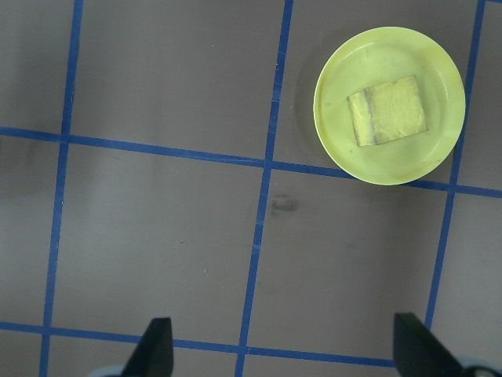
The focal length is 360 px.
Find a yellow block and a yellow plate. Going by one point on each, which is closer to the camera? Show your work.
Yellow block: at (386, 110), depth: about 38.3 cm
Yellow plate: at (380, 55), depth: about 43.6 cm
Depths: 38.3 < 43.6
Closer: yellow block
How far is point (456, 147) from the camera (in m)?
0.455
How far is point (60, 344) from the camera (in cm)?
45.0
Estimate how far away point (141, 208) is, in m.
0.440
